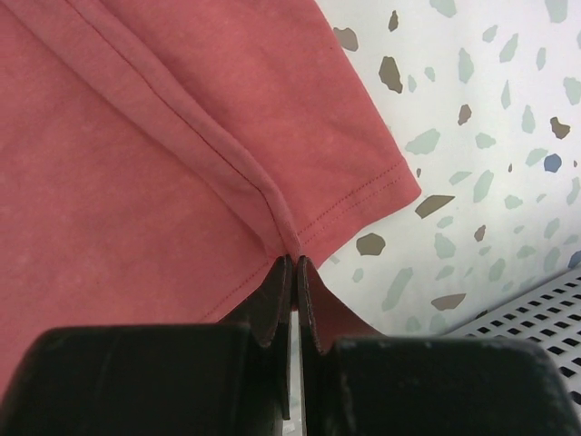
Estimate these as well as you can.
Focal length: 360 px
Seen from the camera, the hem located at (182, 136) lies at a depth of 5.9 inches.
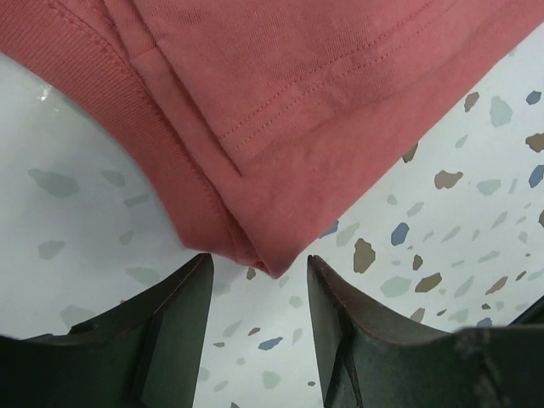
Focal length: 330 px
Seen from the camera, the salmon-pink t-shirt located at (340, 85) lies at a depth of 4.9 inches.
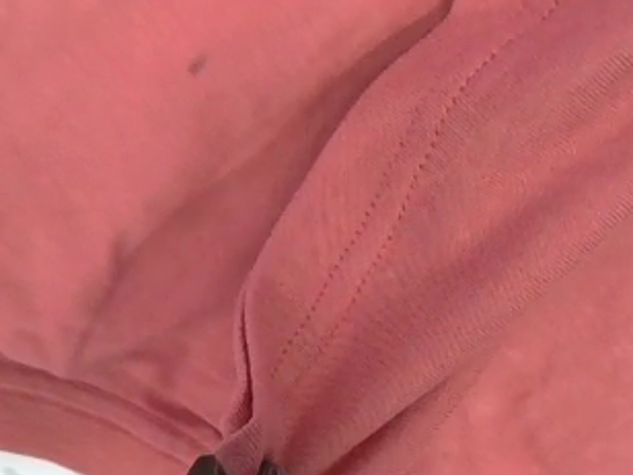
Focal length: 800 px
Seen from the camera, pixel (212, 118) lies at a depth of 7.2 inches.
